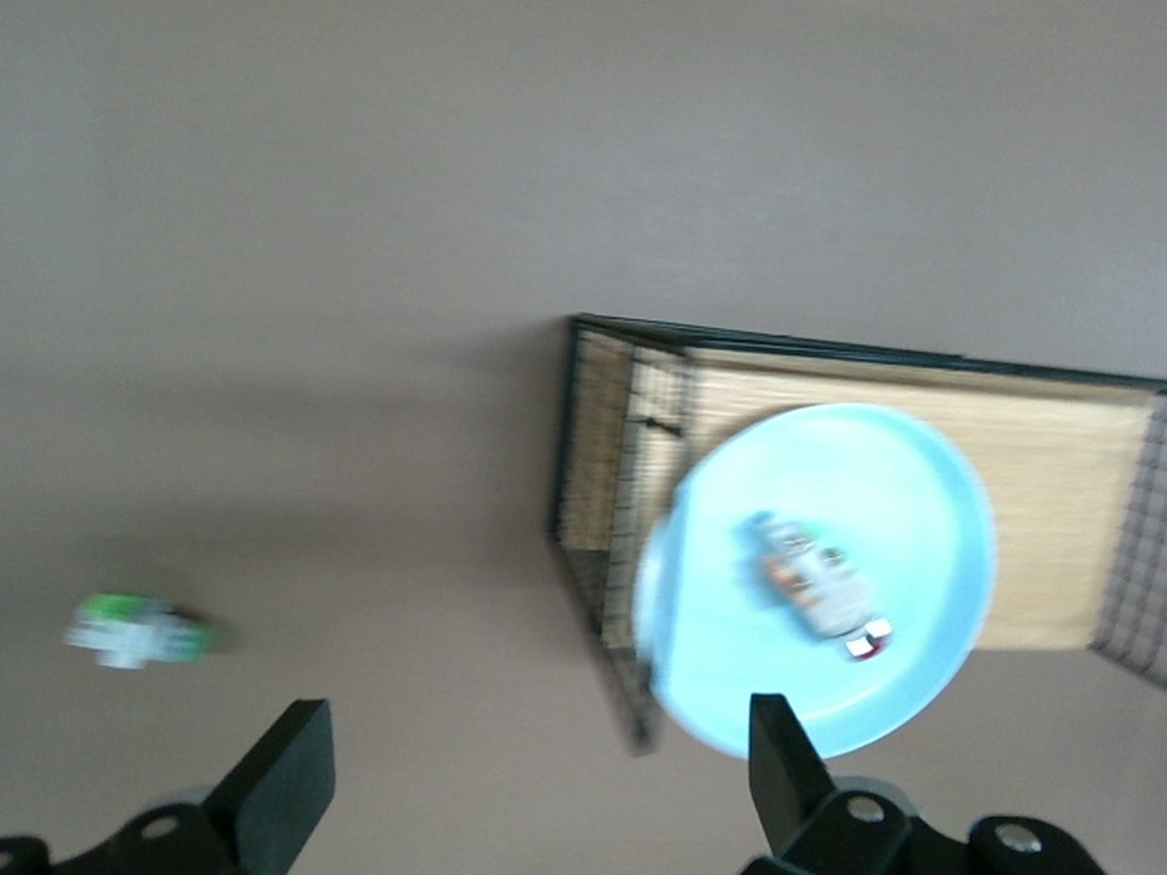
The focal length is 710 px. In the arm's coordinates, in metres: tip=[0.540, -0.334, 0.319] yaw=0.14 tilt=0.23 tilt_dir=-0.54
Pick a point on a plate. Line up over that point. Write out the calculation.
Plate: pixel (888, 493)
Spot straight below the gripper: (486, 429)
Offset right in the picture ≈ 0.189 m
Offset up in the picture ≈ -0.007 m
Picture right, in the arm's axes = (cos(yaw), sin(yaw)) = (cos(0.14), sin(0.14)) = (0.990, 0.140)
Picture up, in the arm's axes = (-sin(yaw), cos(yaw)) = (-0.140, 0.990)
Move = offset right × picture right + offset up × picture up = 0.189 × (0.990, 0.140) + (-0.007) × (-0.140, 0.990) = (0.188, 0.020) m
Goal = tip + move = (0.540, -0.334) + (0.188, 0.020) = (0.728, -0.314) m
Distance to move = √(0.188² + 0.020²) = 0.189 m
Already lined up (within 0.02 m)? 0.189 ≥ 0.02, so no
